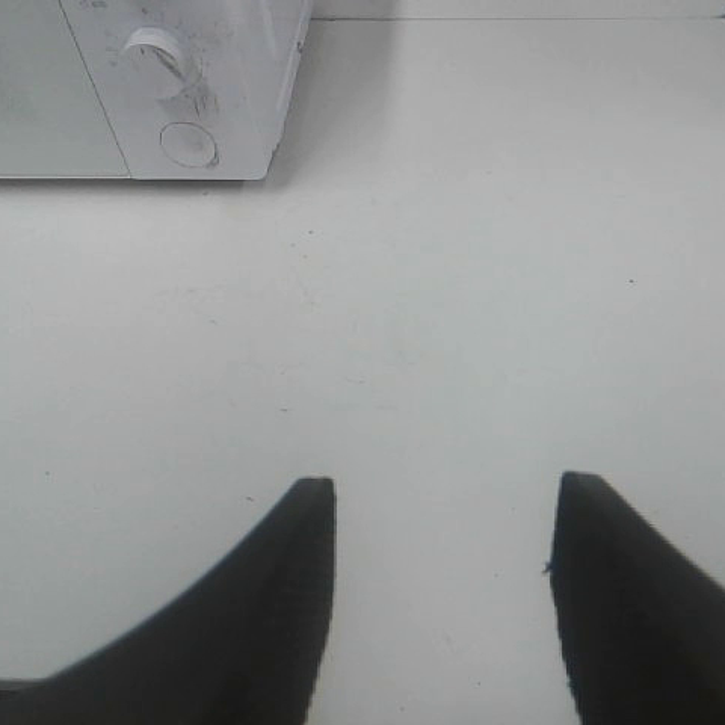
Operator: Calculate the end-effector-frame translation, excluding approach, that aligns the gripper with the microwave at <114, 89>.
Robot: left by 19.4 centimetres, then up by 4.6 centimetres
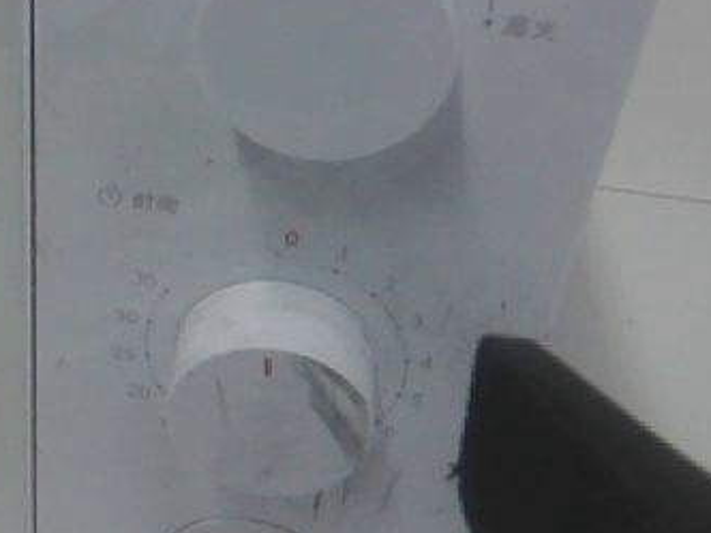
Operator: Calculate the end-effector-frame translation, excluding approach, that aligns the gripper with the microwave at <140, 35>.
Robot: left by 1.0 centimetres, then up by 2.7 centimetres
